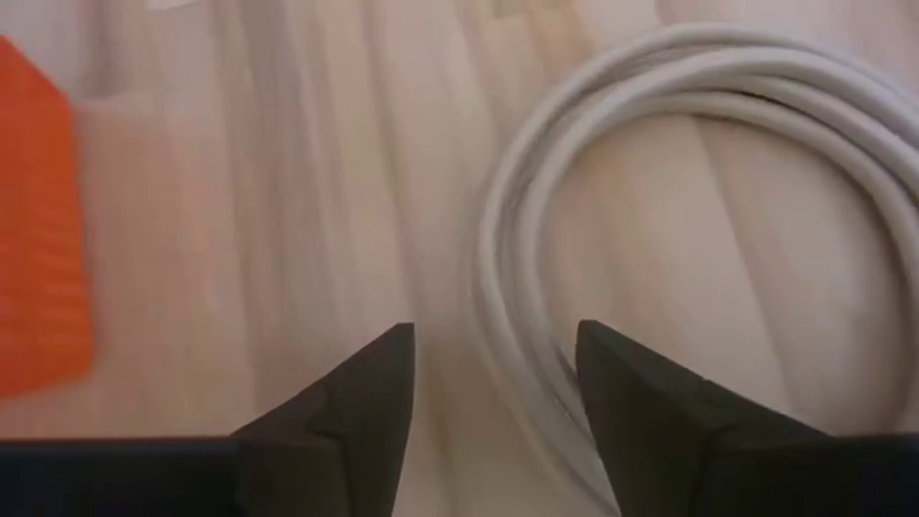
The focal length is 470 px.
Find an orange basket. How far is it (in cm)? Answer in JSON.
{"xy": [35, 229], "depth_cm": 11.6}
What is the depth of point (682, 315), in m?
0.131
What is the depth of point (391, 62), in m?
0.148
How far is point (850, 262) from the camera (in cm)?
13.1
